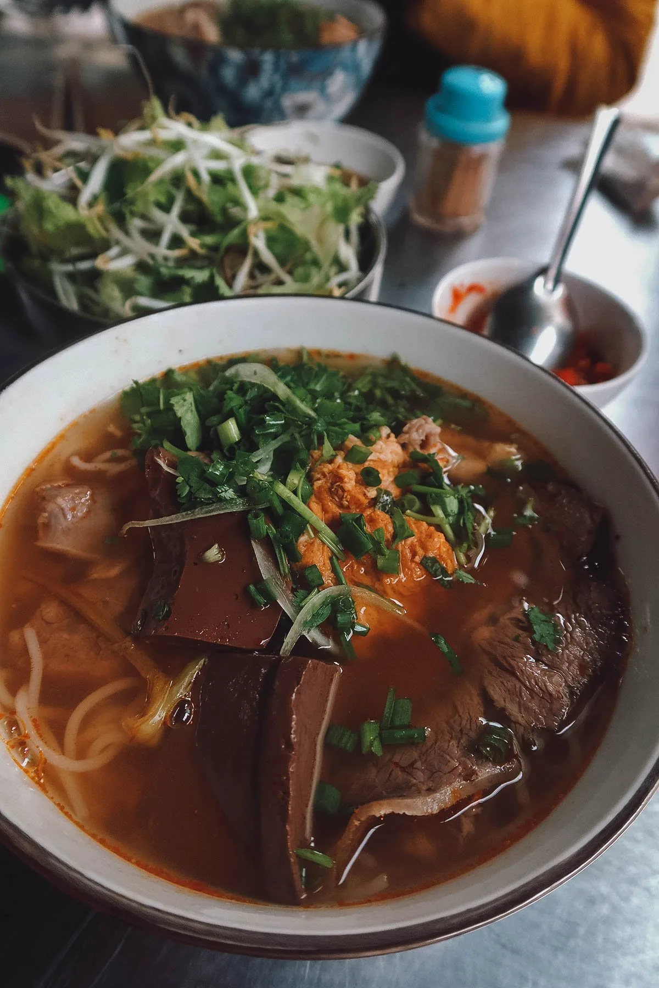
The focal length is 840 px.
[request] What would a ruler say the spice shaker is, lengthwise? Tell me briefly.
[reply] Best guess, 84 millimetres.
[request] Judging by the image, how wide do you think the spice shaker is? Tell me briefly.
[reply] Maybe 40 millimetres.
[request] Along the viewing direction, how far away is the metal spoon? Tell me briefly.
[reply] I'd estimate 363 millimetres.
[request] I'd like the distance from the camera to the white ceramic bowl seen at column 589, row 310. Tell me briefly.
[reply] Close to 367 millimetres.
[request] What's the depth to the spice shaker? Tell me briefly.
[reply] The spice shaker sits about 421 millimetres away.
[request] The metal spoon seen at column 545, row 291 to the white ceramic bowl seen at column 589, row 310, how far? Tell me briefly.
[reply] ~22 millimetres
